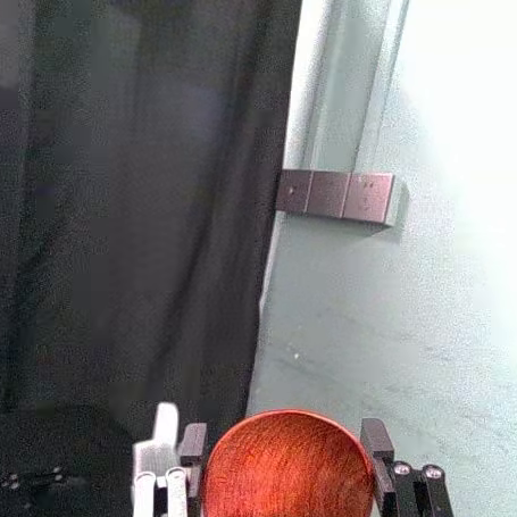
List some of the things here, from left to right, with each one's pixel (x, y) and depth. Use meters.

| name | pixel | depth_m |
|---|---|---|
| brown light switch | [293, 192] | 0.930 |
| brown light switch | [328, 190] | 0.867 |

